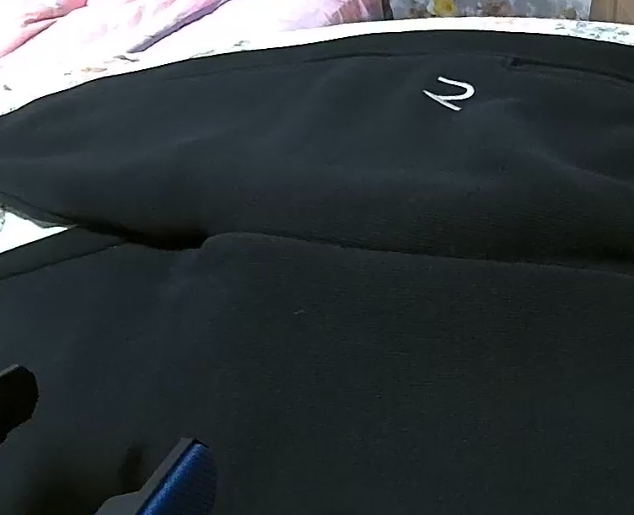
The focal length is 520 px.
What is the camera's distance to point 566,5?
1.149m

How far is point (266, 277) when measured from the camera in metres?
0.211

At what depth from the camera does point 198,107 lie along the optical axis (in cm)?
36.9

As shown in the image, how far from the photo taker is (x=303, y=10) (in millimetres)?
1000

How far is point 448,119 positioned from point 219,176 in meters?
0.130

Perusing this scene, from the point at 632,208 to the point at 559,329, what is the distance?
62mm

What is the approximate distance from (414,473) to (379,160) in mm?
161

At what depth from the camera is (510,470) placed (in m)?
0.139

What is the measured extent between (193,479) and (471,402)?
9.4 centimetres

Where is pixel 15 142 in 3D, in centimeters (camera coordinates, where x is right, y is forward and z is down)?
(-31.0, 45.6, -11.8)

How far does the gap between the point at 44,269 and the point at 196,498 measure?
239mm

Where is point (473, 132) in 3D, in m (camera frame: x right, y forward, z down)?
(0.080, 0.260, -0.067)

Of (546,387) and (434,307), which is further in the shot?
(434,307)

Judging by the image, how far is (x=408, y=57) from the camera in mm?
344

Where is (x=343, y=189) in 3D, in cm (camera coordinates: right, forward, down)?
(1.1, 22.5, -3.0)

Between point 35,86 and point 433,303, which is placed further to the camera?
point 35,86

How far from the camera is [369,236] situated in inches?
8.28

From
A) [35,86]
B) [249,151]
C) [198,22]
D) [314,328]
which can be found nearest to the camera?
[314,328]

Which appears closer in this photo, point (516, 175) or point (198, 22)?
point (516, 175)

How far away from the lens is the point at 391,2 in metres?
1.339

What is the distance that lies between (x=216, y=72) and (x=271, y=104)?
10.3 cm

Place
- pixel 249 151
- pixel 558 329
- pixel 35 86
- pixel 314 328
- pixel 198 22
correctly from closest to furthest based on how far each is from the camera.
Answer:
pixel 558 329
pixel 314 328
pixel 249 151
pixel 35 86
pixel 198 22

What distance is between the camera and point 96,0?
53.51 inches
